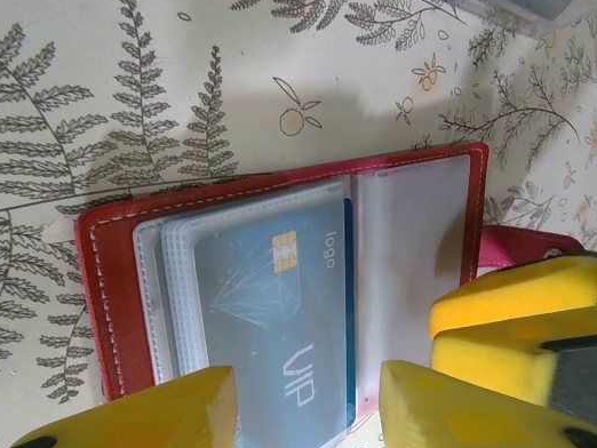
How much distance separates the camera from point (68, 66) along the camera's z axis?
3.65 inches

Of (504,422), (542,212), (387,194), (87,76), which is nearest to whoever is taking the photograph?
(504,422)

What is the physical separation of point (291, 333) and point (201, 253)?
0.135ft

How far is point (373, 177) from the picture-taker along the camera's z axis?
147 millimetres

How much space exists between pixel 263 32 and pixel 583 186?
0.25 metres

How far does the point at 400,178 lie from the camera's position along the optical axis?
15.5 cm

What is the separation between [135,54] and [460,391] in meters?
0.10

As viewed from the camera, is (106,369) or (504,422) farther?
(106,369)

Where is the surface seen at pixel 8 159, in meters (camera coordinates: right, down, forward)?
(-0.059, -0.013, 0.090)

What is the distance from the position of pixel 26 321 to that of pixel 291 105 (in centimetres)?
8.7

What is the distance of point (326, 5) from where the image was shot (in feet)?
0.42

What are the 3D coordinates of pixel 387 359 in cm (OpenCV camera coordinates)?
(3.5, 5.3, 17.3)

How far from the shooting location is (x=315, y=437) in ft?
0.49

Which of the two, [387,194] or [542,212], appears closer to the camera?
[387,194]

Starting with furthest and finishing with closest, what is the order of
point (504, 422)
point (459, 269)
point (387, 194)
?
1. point (459, 269)
2. point (387, 194)
3. point (504, 422)

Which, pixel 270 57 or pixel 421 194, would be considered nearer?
pixel 270 57

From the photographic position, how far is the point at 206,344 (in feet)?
0.38

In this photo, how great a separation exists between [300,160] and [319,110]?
0.02 metres

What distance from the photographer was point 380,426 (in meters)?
0.20

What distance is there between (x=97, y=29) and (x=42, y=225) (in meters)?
0.04

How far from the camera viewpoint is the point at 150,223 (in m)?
0.10

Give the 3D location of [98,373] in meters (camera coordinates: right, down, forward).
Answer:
(-0.050, 0.038, 0.112)

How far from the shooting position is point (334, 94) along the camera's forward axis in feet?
0.45
